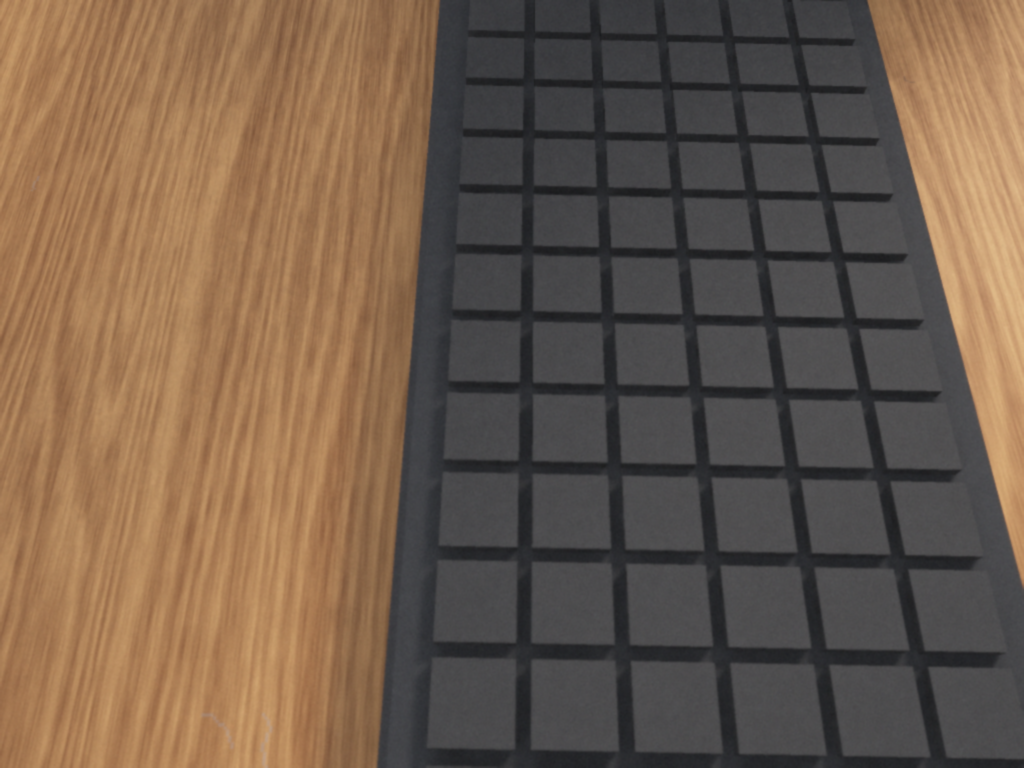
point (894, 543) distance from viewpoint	18 centimeters
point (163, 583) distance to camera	19 centimeters
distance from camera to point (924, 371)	20 centimeters
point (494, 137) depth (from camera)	23 centimeters
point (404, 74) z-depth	26 centimeters
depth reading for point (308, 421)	21 centimeters
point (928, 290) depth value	21 centimeters
